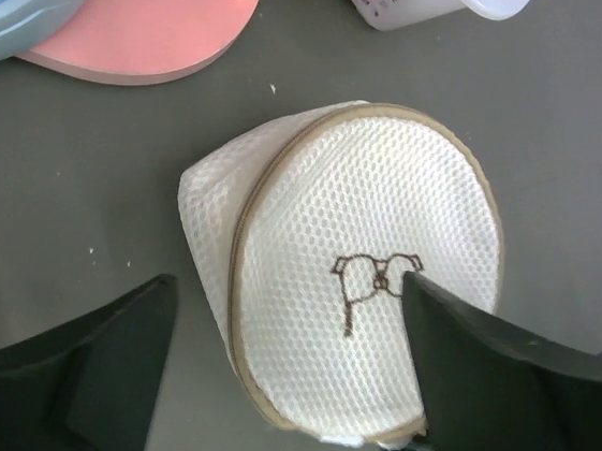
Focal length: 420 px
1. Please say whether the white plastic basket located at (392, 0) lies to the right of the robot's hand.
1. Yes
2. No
1
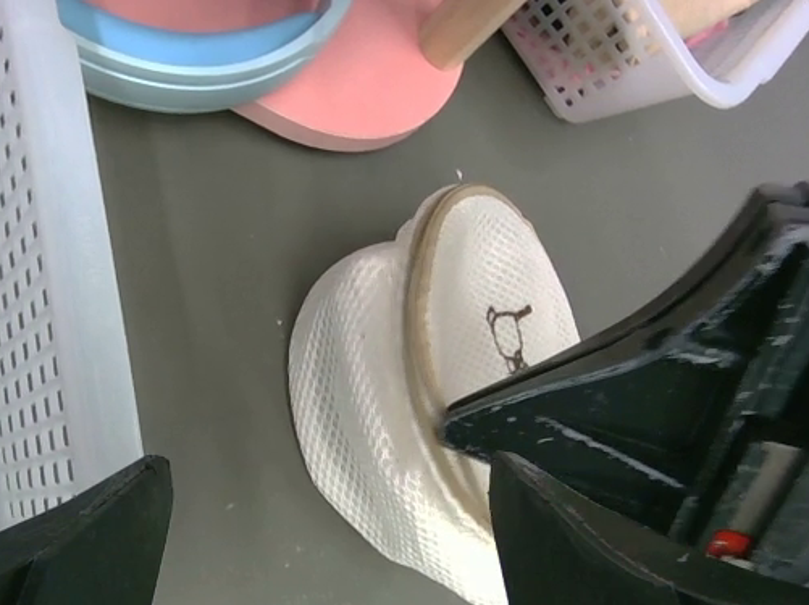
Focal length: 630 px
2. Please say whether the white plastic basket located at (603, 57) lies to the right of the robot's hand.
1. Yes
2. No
1
